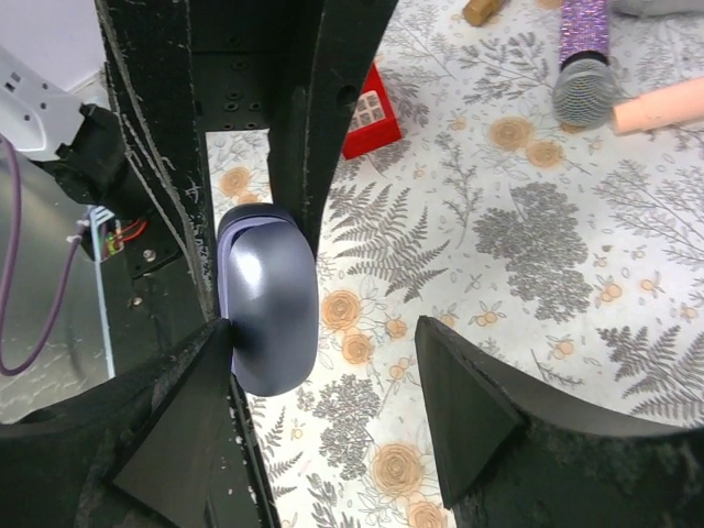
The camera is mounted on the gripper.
1. Is the purple glitter microphone's pixel x-coordinate less than half the image width?
no
2. If the purple glitter microphone were shoved to the left across the picture, would it head toward the middle or the edge?
the middle
